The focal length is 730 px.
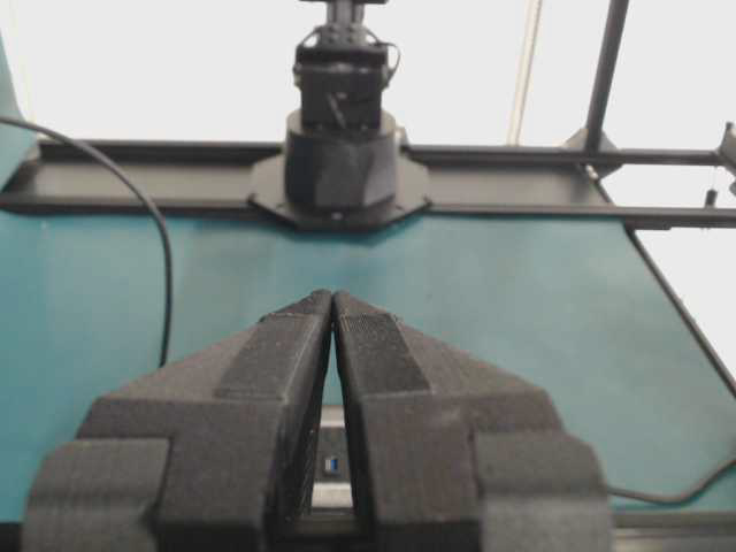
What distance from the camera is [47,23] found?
3.557 ft

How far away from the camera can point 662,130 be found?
1.07 m

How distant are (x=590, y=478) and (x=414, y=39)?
110.4cm

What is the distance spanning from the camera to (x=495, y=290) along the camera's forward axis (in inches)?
26.42

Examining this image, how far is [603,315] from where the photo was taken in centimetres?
63.8

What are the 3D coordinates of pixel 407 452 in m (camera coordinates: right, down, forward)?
(0.004, 0.015, 0.062)

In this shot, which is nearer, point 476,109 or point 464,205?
point 464,205

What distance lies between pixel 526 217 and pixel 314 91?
27.2cm

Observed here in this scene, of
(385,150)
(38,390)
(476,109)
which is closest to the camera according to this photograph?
(38,390)

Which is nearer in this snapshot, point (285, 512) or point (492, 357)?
point (285, 512)

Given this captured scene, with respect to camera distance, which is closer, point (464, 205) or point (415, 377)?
point (415, 377)

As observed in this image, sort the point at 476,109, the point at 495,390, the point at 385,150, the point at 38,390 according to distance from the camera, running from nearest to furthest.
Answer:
1. the point at 495,390
2. the point at 38,390
3. the point at 385,150
4. the point at 476,109

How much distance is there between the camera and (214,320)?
620 millimetres

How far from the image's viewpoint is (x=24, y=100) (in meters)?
1.14

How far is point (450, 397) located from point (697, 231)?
0.83 m

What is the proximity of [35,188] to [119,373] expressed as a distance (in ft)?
1.23

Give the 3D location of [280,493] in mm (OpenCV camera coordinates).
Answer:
(-7, 20, 66)

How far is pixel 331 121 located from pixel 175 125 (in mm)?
530

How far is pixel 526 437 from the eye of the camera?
63mm

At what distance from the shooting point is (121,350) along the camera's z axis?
58.4 cm

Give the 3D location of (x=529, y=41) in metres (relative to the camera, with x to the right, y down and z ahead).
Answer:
(0.260, -0.342, 1.086)

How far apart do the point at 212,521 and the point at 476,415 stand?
2.5 cm

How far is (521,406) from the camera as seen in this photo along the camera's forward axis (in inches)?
2.65
